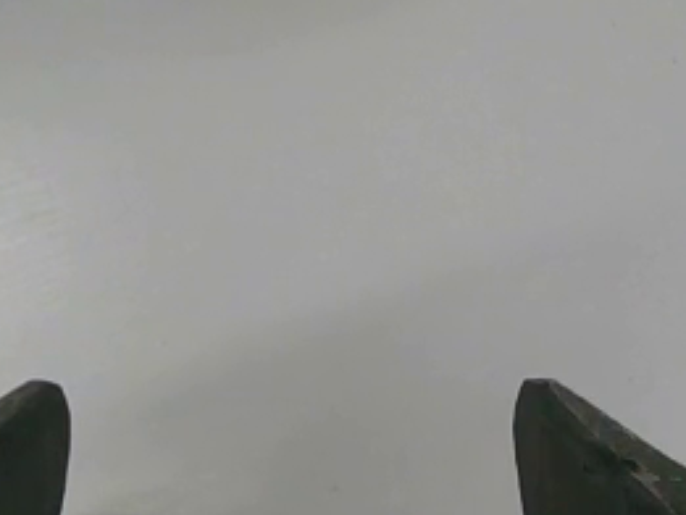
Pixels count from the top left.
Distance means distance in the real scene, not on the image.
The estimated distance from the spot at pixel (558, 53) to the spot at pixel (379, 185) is ten centimetres.
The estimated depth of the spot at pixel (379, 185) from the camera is thirty-eight centimetres.
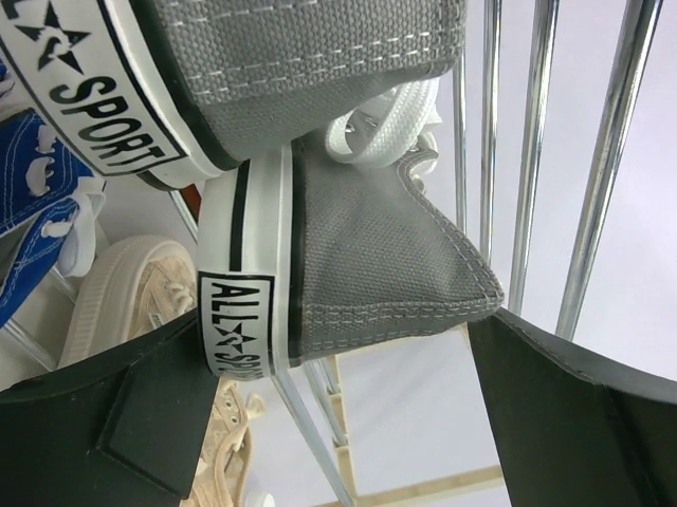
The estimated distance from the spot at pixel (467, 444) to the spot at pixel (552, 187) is forty centimetres.
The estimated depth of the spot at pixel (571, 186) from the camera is forty-six centimetres.
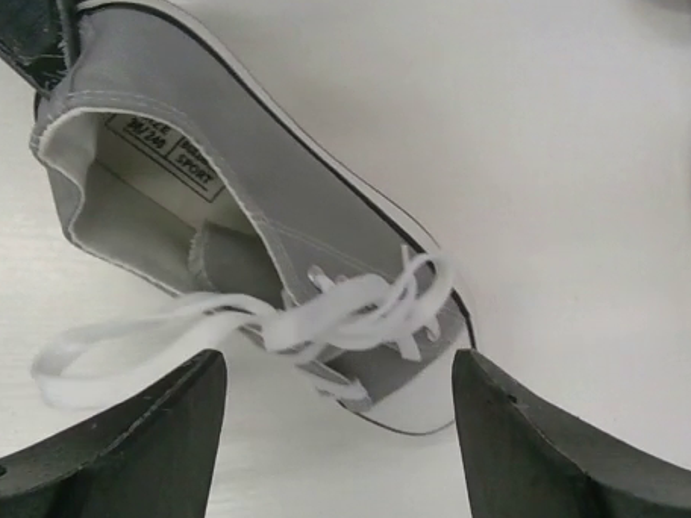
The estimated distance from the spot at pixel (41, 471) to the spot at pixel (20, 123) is twenty-seven centimetres.
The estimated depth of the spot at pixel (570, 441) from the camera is nine centimetres.
